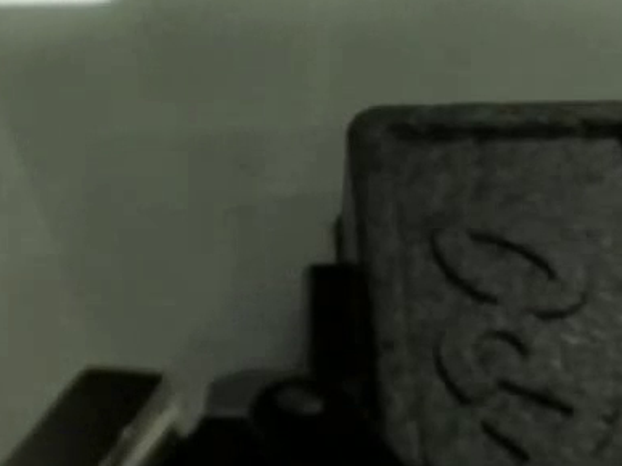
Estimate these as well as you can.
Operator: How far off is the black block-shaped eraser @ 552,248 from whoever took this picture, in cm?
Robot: 15.7 cm.
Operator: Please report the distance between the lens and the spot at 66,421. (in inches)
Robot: 4.6 in.
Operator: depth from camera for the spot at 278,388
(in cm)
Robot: 12.6 cm.
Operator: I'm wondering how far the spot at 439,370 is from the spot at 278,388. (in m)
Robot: 0.027 m.
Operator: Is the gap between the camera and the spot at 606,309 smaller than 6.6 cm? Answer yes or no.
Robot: No.
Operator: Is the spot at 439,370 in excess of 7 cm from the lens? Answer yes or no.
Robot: Yes.
